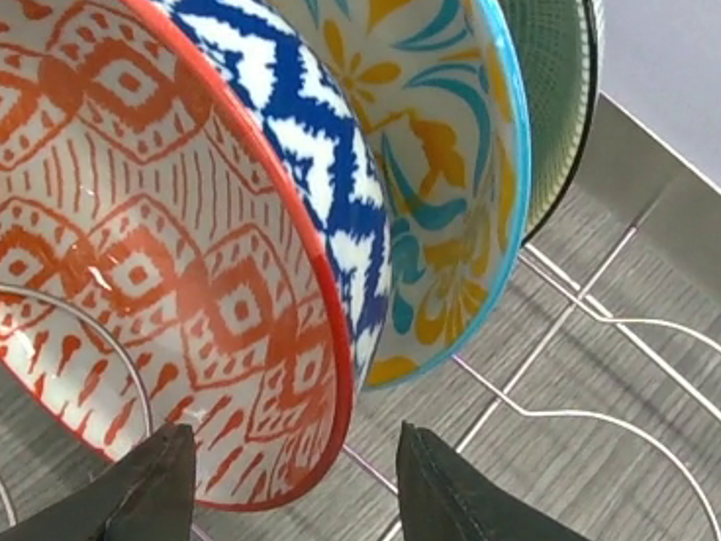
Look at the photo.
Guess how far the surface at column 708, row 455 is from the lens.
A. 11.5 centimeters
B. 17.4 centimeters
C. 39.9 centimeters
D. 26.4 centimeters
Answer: D
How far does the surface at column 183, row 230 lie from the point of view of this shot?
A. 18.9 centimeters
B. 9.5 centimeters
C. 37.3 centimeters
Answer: A
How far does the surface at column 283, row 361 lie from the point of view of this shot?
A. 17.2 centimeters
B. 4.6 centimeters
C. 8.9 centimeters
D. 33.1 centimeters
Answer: A
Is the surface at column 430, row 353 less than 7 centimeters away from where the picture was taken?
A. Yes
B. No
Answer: B
